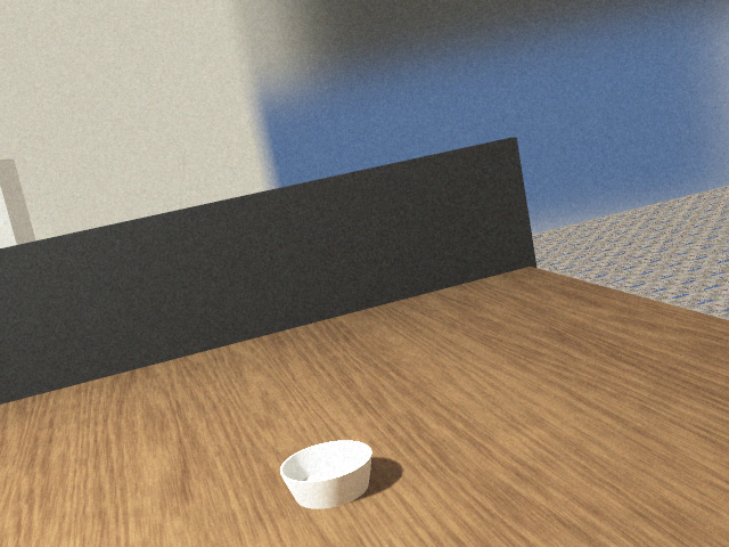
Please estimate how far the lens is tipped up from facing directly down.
79 deg
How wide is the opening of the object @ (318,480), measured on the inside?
8 cm
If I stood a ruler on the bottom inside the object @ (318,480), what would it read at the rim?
2 cm
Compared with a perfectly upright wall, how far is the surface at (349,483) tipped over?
16 deg
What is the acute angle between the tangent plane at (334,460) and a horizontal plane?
73 deg
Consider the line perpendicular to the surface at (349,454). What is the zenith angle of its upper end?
74 deg
